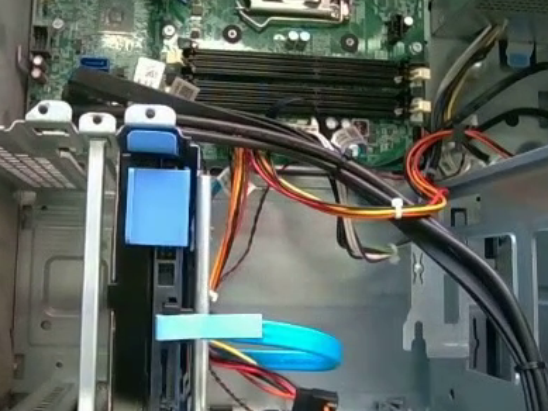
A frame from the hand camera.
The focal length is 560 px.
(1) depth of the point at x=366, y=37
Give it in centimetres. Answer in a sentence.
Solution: The z-distance from the camera to the point at x=366, y=37 is 36.5 centimetres.
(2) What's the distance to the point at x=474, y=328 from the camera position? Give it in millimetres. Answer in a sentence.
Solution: The point at x=474, y=328 appears at a camera distance of 326 millimetres.
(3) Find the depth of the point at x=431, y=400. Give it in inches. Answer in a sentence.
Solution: Looking through the camera, the point at x=431, y=400 is about 13.7 inches away.
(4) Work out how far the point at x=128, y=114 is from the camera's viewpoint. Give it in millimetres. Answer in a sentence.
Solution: The point at x=128, y=114 sits 187 millimetres from the camera.
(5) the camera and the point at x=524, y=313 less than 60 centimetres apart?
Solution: Yep.
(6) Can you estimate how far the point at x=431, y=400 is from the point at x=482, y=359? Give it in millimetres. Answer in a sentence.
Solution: distance from the point at x=482, y=359 to the point at x=431, y=400 is roughly 40 millimetres
